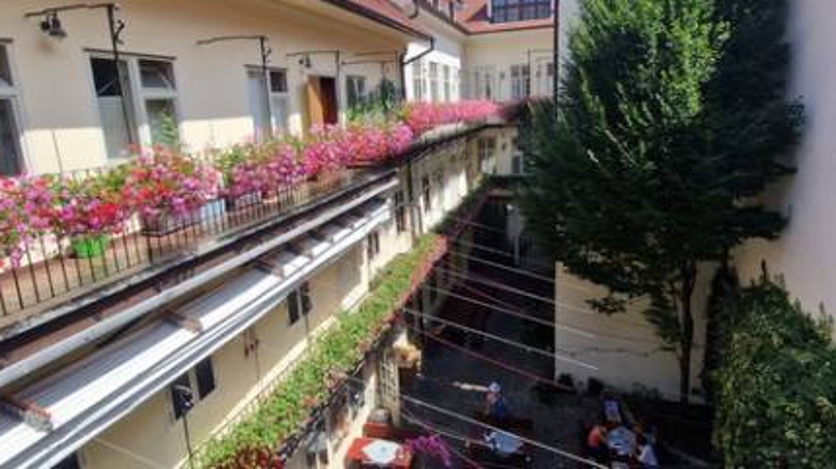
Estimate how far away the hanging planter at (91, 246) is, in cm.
444.9
